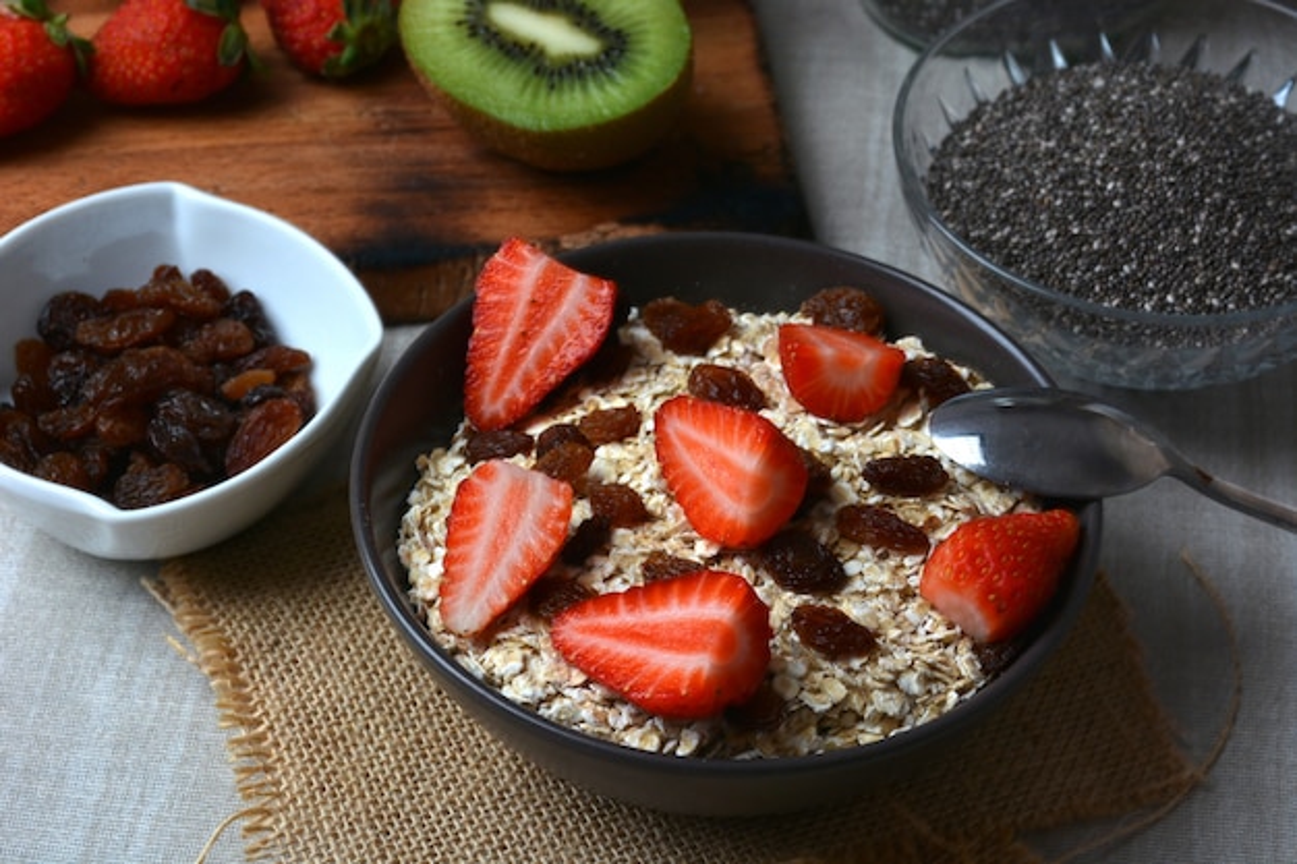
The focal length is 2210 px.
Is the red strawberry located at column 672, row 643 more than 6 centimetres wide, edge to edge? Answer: no
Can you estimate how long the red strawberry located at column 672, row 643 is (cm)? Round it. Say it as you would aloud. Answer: four centimetres
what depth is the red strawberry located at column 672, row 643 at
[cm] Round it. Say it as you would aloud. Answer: forty-one centimetres
